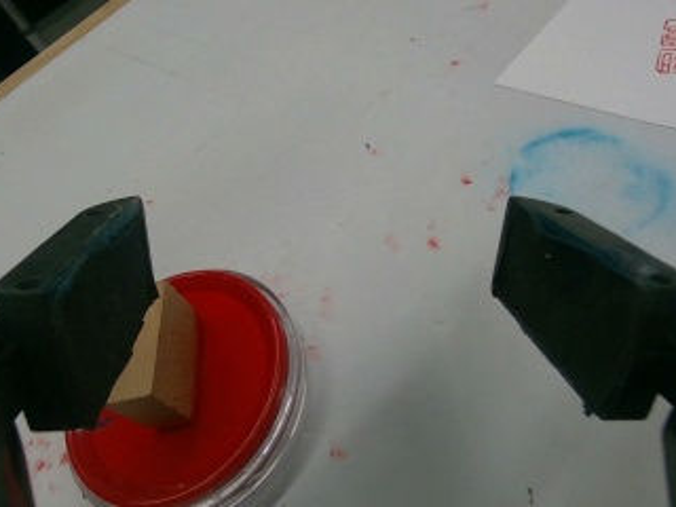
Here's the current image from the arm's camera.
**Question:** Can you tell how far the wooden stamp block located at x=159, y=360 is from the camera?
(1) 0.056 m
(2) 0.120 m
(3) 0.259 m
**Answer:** 2

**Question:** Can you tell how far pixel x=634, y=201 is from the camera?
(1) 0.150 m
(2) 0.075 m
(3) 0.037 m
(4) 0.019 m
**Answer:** 1

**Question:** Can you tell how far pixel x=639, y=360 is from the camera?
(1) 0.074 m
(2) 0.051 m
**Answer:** 1

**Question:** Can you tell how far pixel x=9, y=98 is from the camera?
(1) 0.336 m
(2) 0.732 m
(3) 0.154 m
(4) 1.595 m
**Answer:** 1

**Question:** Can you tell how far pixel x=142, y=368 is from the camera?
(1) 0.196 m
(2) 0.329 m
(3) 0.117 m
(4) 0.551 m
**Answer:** 3

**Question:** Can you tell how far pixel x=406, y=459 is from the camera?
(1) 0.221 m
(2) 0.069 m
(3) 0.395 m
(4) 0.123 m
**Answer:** 4

